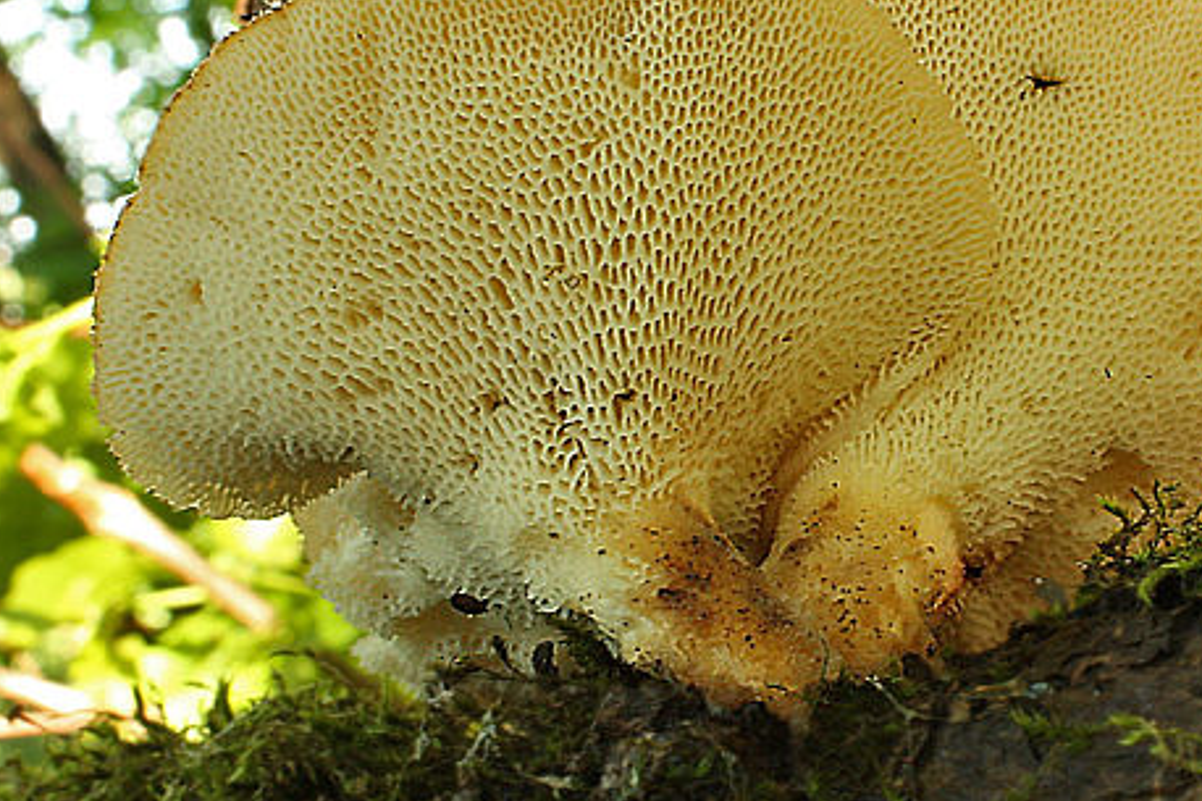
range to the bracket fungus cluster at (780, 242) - 4.0 inches
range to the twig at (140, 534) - 7.9 inches
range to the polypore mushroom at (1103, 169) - 4.3 inches
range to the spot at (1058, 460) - 4.3 inches
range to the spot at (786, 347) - 4.1 inches
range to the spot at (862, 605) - 4.1 inches
